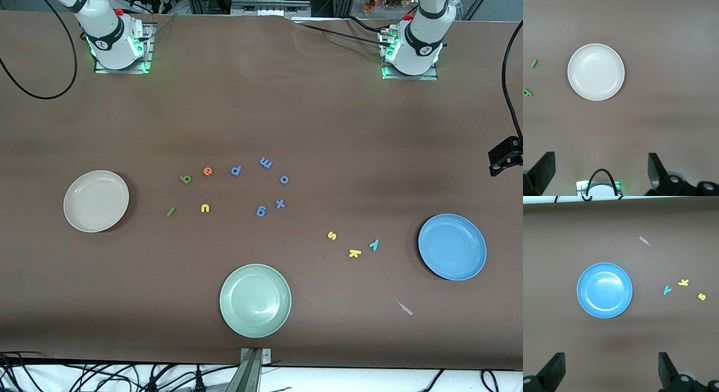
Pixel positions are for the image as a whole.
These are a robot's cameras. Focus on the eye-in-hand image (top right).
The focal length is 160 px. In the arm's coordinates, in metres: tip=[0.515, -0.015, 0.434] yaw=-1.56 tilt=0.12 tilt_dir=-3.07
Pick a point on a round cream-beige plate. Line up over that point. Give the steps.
Round cream-beige plate: pixel (596, 72)
Going straight down, the gripper lands at: (608, 87)
Error right in the picture ≈ -0.041 m
Error up in the picture ≈ 0.056 m
Picture right, in the arm's axes = (cos(yaw), sin(yaw)) = (cos(-1.56), sin(-1.56)) = (0.011, -1.000)
Picture up, in the arm's axes = (-sin(yaw), cos(yaw)) = (1.000, 0.011)
Move = error right × picture right + error up × picture up = -0.041 × (0.011, -1.000) + 0.056 × (1.000, 0.011) = (0.056, 0.042) m
Target = tip + move = (0.515, -0.015) + (0.056, 0.042) = (0.571, 0.027) m
Length of the move = √(0.056² + 0.042²) = 0.070 m
Lined up before moving (within 0.02 m)? 0.070 ≥ 0.02, so no
